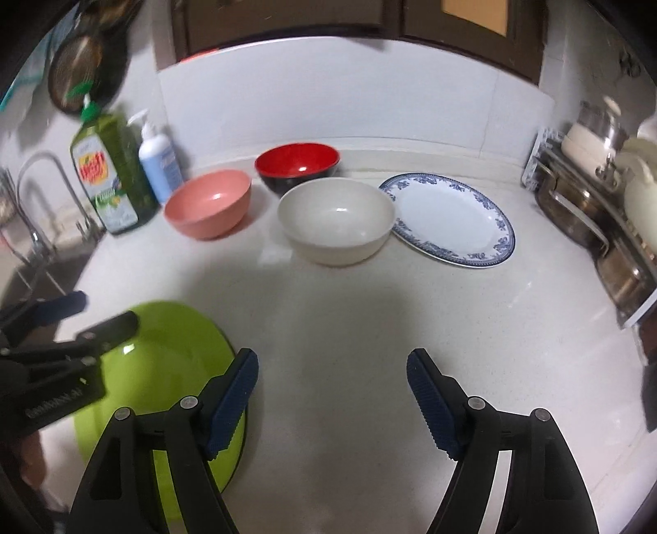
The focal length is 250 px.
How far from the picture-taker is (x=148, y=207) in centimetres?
33.7

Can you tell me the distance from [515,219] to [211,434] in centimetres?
44.3

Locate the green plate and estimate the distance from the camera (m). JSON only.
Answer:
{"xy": [173, 349], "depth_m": 0.194}

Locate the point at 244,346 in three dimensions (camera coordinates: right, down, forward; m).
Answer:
(-0.073, 0.055, 0.199)

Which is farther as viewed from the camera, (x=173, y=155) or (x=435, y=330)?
(x=173, y=155)

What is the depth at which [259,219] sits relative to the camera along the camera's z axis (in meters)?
0.308

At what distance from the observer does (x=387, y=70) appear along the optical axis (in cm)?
31.7

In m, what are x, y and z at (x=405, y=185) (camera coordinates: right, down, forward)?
(0.113, -0.146, 0.361)

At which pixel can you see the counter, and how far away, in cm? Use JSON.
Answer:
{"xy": [349, 308], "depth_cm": 22.3}

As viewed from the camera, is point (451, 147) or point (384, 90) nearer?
point (384, 90)

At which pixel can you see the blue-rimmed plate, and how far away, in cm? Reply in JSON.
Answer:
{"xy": [450, 220], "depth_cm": 30.7}

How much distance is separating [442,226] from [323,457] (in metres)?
0.286

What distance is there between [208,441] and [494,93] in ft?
2.033

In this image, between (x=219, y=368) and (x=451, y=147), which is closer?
(x=219, y=368)

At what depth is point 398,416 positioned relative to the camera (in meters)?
0.161

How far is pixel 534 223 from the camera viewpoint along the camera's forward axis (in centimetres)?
31.6

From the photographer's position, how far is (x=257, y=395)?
17.3 cm

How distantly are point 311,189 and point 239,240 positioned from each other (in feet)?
0.365

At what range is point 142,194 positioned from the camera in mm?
321

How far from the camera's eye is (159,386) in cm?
17.1
